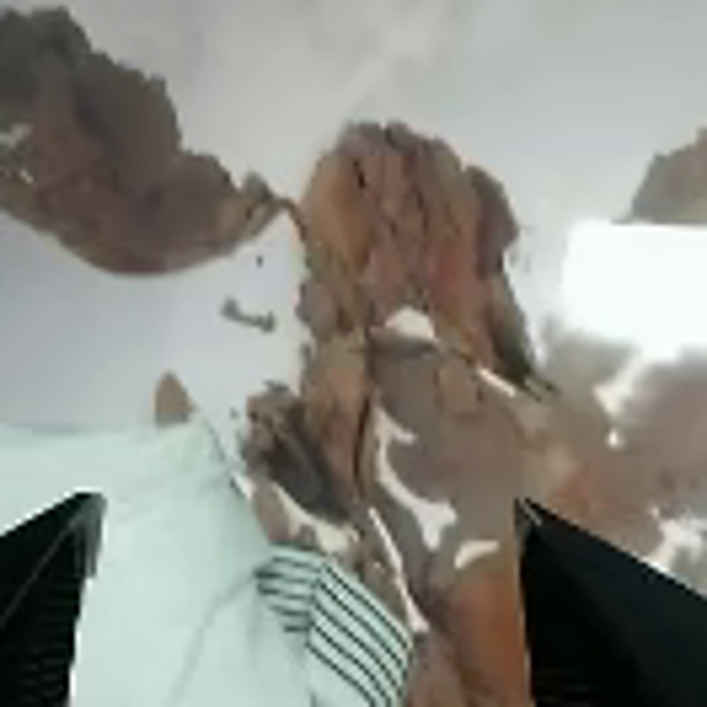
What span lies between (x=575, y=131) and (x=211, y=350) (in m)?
0.165

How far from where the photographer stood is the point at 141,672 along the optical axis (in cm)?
42.8

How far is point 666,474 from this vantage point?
426 mm

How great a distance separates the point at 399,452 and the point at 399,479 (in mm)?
10

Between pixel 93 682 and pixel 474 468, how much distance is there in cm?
15.6

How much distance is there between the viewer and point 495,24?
1.659 ft

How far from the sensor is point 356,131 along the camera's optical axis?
503 mm

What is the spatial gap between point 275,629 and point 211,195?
0.601 ft

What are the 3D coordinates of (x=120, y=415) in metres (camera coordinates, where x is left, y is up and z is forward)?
(0.093, -0.025, 0.485)

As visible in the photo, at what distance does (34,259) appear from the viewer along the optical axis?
1.701 feet

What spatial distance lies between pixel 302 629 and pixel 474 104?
0.217 m

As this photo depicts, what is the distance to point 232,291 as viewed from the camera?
0.491 metres

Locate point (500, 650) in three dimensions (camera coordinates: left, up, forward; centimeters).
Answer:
(-5.0, -10.1, 41.8)

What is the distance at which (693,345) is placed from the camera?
440mm

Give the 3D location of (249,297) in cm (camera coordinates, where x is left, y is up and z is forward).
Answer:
(4.2, 2.2, 48.9)

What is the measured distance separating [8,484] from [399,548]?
161 mm

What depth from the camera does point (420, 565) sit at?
17.17 inches

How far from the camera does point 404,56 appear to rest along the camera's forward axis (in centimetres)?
51.0
